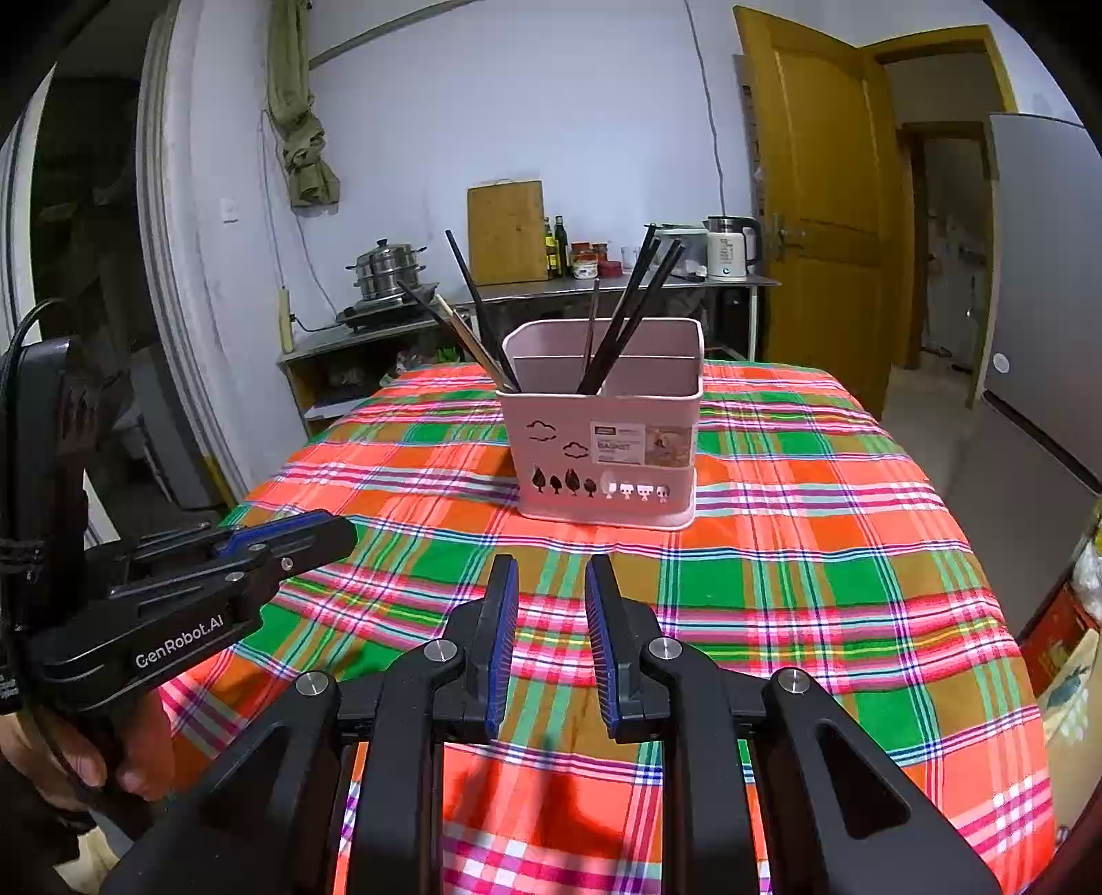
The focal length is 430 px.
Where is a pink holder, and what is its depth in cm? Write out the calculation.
Pixel: (610, 458)
Edge pixels: (503, 413), (697, 425)
Apparent size = sqrt((697 - 503)^2 + (425 - 413)^2) = 194 px
Physical size: about 13.8 cm
Depth = focal length * physical size / apparent size = 430 * 13.8 / 194 = 30.6 cm
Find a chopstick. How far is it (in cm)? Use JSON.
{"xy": [499, 352], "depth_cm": 31.7}
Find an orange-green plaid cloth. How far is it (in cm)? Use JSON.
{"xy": [824, 557], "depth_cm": 25.5}
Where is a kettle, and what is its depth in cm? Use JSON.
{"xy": [732, 250], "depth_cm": 123.0}
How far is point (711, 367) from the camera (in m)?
0.609
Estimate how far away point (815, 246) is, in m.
1.289
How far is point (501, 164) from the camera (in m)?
1.437
